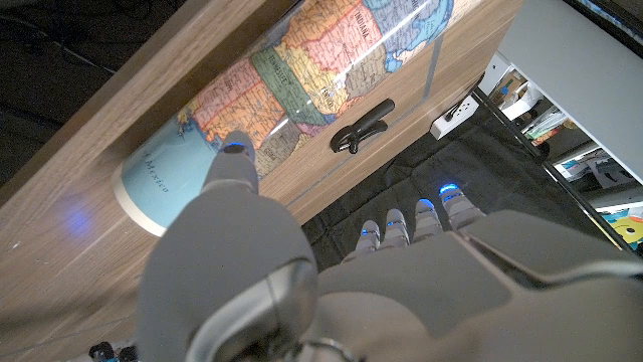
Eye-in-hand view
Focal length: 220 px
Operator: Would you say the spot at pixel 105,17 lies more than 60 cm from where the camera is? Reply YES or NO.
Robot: YES
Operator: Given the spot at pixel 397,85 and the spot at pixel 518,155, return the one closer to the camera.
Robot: The spot at pixel 397,85
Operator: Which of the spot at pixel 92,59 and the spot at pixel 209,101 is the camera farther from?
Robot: The spot at pixel 92,59
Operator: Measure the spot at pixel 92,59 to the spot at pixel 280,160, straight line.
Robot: 113.9 cm
